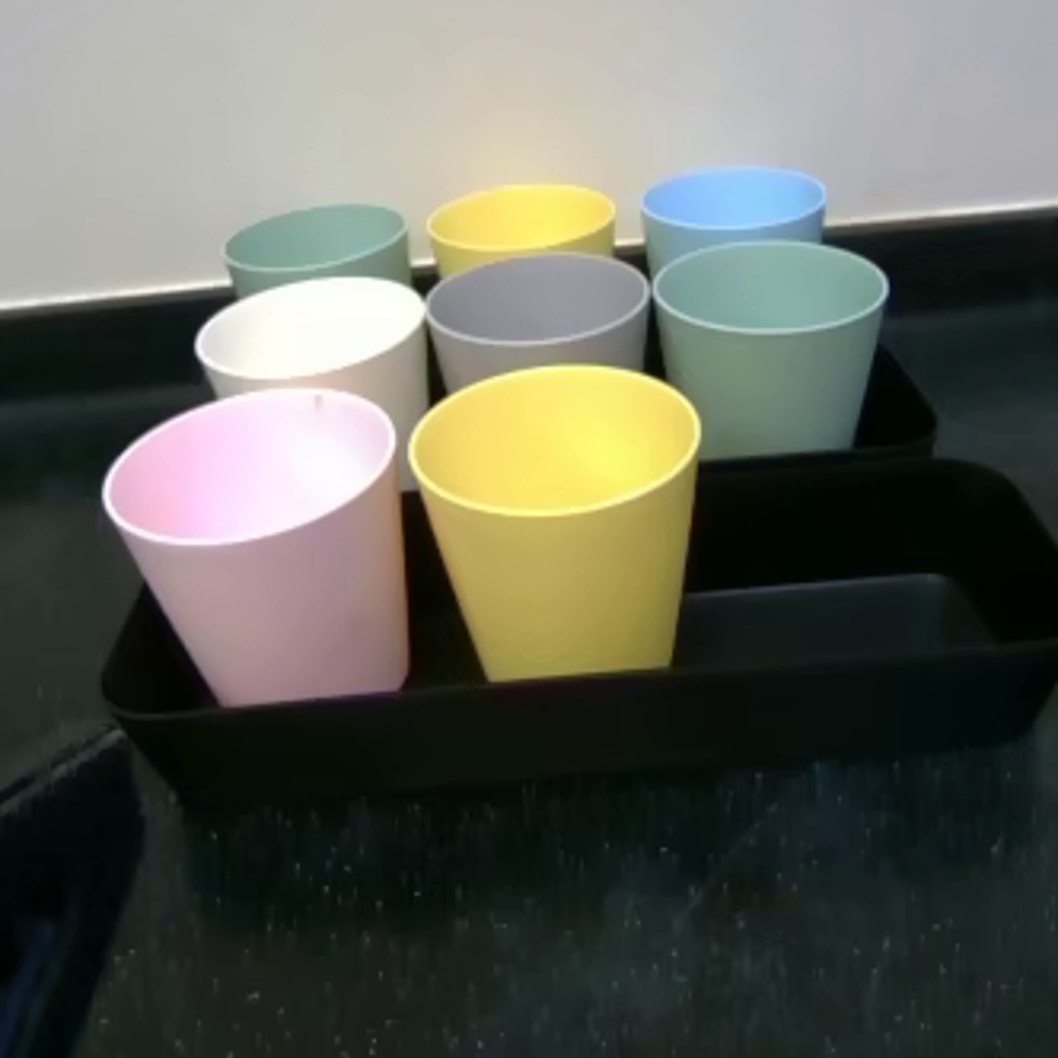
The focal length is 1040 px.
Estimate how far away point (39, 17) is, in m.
0.419
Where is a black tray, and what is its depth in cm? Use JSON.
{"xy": [890, 600], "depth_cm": 33.4}
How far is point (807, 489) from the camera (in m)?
0.326
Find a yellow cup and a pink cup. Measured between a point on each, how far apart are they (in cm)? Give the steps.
Yellow cup: pixel (556, 450), depth ≈ 31.2 cm
Pink cup: pixel (253, 485), depth ≈ 31.2 cm
Difference across the image ≈ 9.2 cm
Depth difference = 31.2 - 31.2 = 0.0 cm
Total distance = √(difference across the image² + depth difference²) = √(9.2² + 0.0²) = 9.2 cm
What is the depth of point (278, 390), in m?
0.307
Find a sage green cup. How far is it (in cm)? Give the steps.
Pixel: (734, 352)
Edges: (664, 350), (874, 350)
Size in the image = 874 - 664 = 210 px
Actual size ≈ 6.7 cm
Depth = focal length · actual size / size in the image = 1040 · 6.7 / 210 = 33.2 cm
